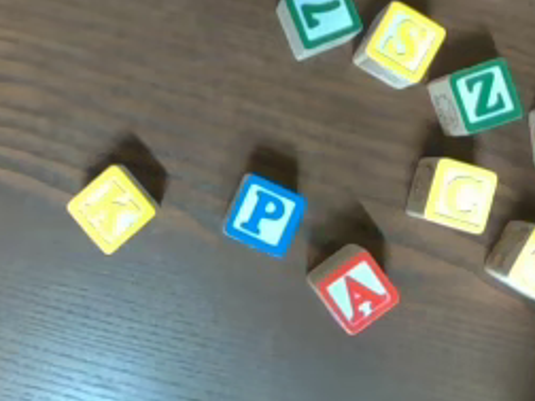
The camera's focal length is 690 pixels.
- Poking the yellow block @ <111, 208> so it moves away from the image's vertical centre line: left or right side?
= right
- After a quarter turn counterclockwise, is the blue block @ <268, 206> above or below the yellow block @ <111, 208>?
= above
